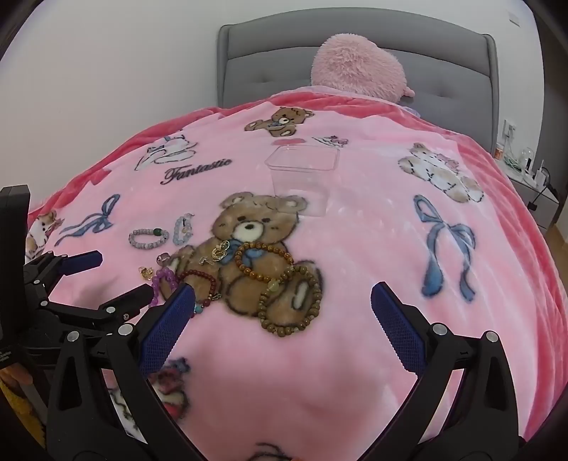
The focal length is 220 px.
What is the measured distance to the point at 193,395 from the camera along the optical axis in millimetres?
128

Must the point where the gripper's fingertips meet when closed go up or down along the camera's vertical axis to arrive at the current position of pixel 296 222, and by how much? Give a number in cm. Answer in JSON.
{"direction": "up", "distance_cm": 3.9}

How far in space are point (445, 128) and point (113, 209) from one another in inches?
46.29

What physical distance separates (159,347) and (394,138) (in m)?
0.668

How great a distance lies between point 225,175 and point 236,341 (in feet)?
1.096

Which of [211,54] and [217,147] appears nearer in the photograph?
[217,147]

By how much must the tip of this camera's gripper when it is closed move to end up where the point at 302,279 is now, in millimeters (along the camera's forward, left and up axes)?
(92, -20, -21)

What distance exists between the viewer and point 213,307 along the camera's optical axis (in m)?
0.201

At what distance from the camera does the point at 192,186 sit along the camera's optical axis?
40.3 cm

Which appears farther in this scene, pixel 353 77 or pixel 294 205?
pixel 353 77

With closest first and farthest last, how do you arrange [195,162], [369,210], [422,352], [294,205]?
[422,352] → [369,210] → [294,205] → [195,162]

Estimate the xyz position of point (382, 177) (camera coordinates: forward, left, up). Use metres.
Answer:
(0.362, -0.182, 0.085)

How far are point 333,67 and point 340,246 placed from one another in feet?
2.590

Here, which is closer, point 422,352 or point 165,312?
point 422,352

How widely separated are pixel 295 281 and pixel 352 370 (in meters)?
0.108

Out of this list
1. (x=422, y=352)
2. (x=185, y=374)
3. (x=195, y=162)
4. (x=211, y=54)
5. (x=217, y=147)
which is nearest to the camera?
(x=422, y=352)

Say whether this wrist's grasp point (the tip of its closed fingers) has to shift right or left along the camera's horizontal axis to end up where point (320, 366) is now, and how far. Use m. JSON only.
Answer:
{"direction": "right", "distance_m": 0.030}

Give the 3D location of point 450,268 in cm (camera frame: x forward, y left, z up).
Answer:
(20.0, -20.1, -5.4)

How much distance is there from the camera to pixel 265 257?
250 mm

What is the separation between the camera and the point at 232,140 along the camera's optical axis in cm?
56.8

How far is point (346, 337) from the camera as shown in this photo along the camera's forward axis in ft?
0.546

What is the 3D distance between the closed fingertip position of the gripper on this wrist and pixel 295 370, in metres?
0.085

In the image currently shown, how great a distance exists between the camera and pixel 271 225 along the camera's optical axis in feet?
0.973

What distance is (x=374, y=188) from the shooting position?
0.338m

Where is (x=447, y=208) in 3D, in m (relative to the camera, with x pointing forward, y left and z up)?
(0.290, -0.276, 0.027)

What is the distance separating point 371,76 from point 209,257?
87.1 centimetres

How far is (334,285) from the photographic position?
21.0cm
